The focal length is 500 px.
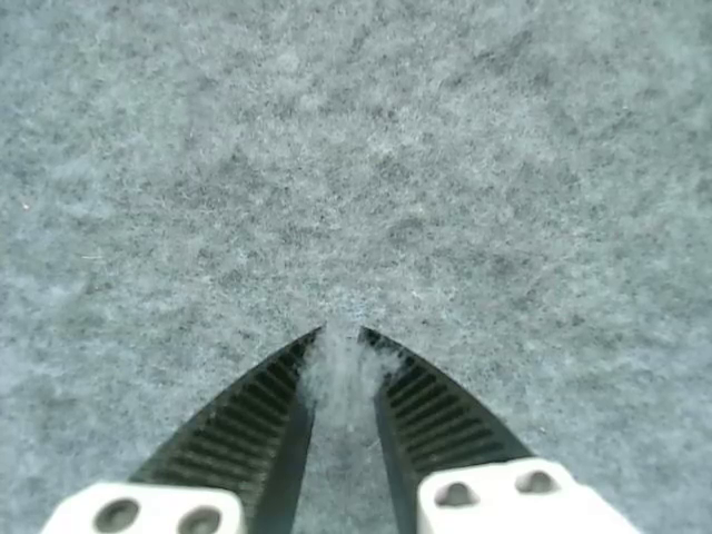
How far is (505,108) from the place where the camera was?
5.45 inches

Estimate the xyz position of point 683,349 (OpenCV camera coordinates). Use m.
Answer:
(0.085, 0.022, 0.130)

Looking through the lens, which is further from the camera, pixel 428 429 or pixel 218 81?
pixel 218 81

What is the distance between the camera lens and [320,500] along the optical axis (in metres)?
0.133

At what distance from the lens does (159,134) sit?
0.474 feet

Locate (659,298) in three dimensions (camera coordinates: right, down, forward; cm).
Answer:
(7.9, 0.9, 13.2)

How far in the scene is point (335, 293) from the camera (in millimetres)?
137

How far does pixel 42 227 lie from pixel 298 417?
3.84 inches

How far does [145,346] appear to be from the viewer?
13.9cm

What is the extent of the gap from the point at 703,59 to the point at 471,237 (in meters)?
0.080

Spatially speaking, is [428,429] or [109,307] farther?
[109,307]

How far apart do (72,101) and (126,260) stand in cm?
5.0

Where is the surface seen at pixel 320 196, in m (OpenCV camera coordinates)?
(-0.010, -0.019, 0.140)

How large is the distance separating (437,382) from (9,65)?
0.154 meters

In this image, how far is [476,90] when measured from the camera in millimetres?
139

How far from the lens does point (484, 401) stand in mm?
132

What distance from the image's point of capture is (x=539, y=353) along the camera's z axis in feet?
0.435

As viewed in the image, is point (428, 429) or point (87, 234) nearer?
point (428, 429)

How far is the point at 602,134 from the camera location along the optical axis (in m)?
0.136

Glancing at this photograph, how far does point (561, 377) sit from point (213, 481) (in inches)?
3.64

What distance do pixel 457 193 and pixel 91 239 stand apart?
0.341ft
